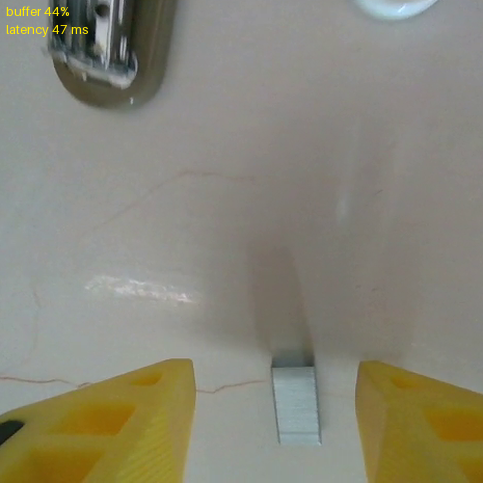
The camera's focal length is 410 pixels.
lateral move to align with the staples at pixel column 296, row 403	right by 6 mm
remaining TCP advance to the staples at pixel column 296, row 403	17 mm
